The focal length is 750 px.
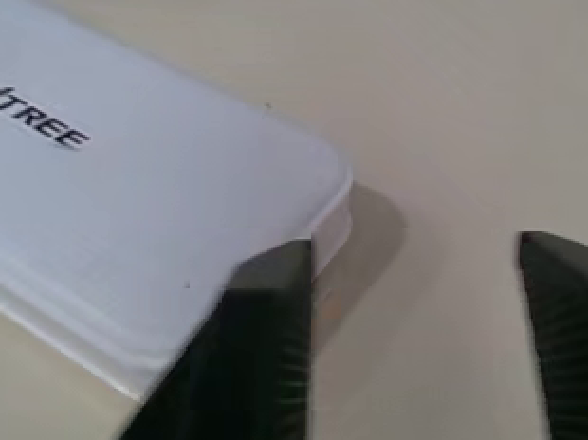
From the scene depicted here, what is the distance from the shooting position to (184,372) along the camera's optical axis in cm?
7.2

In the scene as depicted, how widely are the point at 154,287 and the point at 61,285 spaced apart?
2.1 cm

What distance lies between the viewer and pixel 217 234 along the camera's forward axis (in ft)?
0.601

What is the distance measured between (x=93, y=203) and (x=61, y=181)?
1.2cm

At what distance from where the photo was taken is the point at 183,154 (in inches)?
7.90

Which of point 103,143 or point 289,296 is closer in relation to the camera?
point 289,296

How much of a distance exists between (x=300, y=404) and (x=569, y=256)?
0.035 meters

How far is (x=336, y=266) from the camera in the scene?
0.698ft

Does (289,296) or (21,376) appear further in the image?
(21,376)

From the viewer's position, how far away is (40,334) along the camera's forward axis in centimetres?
19.5

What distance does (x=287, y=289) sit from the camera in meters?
0.081

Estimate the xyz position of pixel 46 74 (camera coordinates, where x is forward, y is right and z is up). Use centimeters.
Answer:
(22.2, -7.1, 4.2)

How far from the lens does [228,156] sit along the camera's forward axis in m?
0.199

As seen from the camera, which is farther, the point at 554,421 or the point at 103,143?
the point at 103,143

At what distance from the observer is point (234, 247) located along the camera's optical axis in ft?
0.591

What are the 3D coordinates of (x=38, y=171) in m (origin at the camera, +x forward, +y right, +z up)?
(0.198, -0.065, 0.013)

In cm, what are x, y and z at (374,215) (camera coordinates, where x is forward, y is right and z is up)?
(22.4, 2.4, 0.2)

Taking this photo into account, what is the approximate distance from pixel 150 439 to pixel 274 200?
12.4 cm

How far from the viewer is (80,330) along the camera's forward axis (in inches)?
6.81

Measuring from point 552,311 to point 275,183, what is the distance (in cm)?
11.5

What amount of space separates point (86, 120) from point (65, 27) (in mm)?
44
